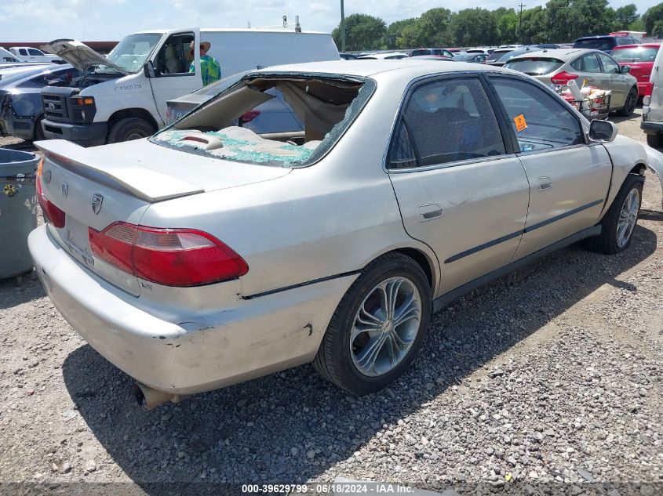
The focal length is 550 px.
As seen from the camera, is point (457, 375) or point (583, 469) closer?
point (583, 469)

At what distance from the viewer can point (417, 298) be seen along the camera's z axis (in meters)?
3.04

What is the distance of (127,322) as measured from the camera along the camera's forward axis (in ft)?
7.29

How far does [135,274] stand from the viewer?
2.25m

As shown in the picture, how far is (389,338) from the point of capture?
298 centimetres

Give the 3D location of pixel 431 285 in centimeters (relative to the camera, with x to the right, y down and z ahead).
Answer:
(57, 22, 318)

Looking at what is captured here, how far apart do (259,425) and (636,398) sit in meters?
1.98

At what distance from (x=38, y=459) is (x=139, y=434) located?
44cm

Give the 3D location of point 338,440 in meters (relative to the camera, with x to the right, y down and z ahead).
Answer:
(0.03, 0.92, 2.65)

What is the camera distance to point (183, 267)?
2135mm

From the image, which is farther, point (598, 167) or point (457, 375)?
point (598, 167)

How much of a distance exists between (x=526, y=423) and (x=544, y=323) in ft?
3.67

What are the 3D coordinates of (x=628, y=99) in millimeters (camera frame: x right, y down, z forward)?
(7263, -3641, 13523)

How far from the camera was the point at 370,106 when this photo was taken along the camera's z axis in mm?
2836

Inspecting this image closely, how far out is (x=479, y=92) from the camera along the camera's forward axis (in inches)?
136

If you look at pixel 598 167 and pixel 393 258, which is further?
pixel 598 167

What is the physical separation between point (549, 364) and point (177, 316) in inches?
85.5

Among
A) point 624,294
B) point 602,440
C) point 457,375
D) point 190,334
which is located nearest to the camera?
point 190,334

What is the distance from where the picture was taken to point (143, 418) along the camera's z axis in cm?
281

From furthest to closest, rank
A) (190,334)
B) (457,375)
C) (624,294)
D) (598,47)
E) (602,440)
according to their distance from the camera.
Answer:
(598,47) → (624,294) → (457,375) → (602,440) → (190,334)

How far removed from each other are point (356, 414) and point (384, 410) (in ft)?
0.50

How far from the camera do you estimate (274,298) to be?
2.32 meters

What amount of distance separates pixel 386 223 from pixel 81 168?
1.48 metres
